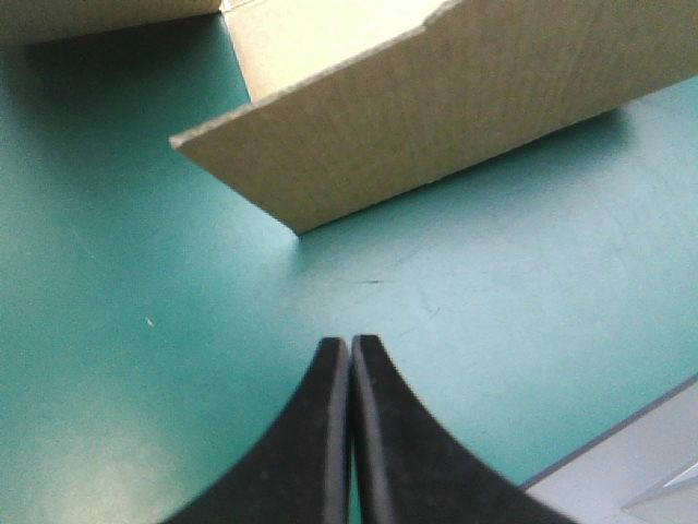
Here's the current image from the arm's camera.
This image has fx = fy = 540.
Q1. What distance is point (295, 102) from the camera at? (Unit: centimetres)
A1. 12.0 cm

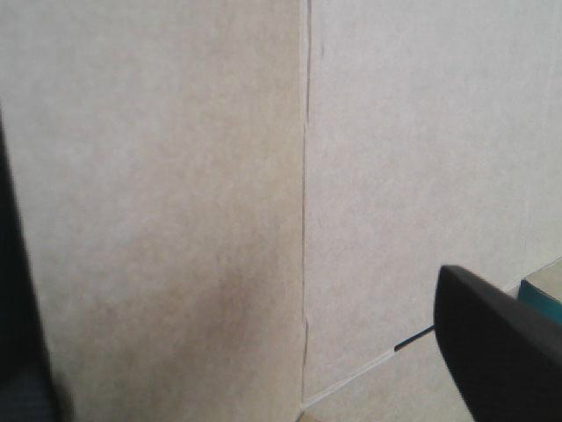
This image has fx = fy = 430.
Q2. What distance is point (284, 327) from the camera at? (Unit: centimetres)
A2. 17.9 cm

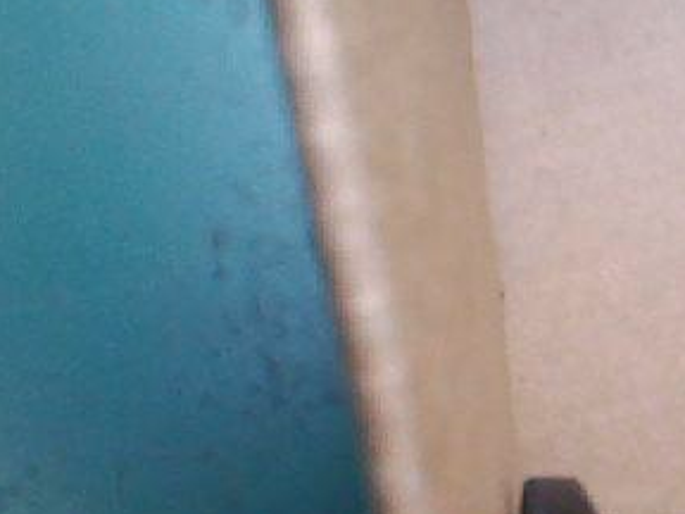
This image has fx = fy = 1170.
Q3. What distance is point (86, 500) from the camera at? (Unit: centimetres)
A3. 22.3 cm

